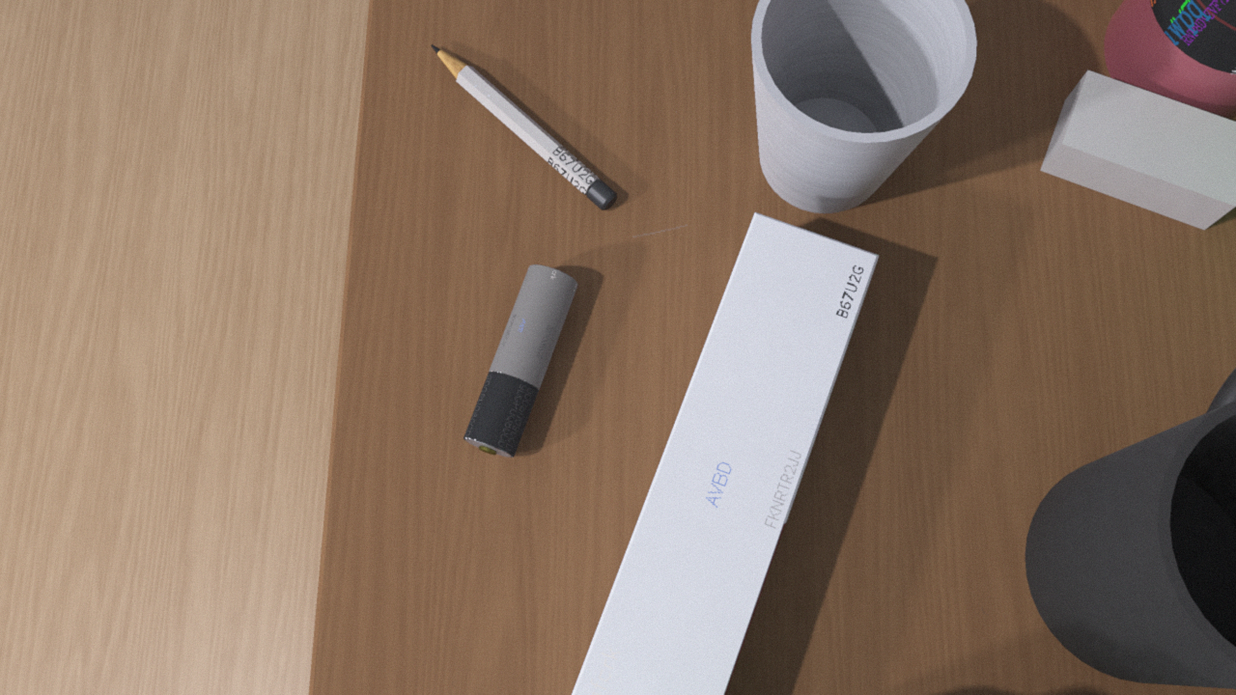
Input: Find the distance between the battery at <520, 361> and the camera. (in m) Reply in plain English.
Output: Its depth is about 0.388 meters.
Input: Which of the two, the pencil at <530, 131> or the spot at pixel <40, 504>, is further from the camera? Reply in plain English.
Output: It's the spot at pixel <40, 504>.
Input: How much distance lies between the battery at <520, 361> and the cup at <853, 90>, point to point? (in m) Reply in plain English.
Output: Around 0.156 meters.
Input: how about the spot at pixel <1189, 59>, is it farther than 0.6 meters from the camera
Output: No
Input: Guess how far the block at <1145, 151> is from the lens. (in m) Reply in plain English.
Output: 0.397 meters or so.
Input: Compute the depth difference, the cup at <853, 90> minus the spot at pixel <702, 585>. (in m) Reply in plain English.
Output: The gap is 0.066 meters.
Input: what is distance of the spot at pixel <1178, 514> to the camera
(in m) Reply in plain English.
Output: Roughly 0.384 meters from the viewpoint.
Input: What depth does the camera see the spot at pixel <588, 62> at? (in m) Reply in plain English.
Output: I'd say 0.436 meters.
